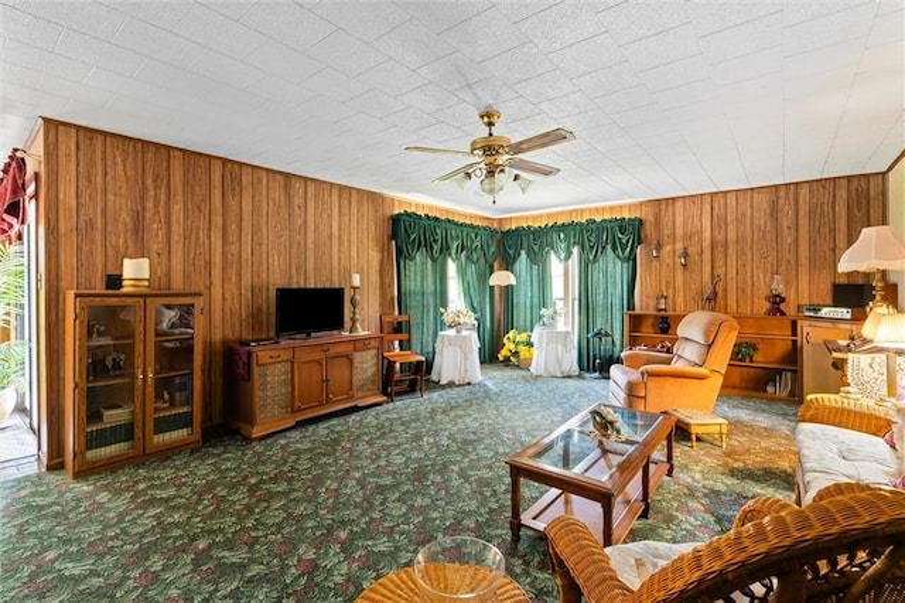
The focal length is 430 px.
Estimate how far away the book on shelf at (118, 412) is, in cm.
328.2
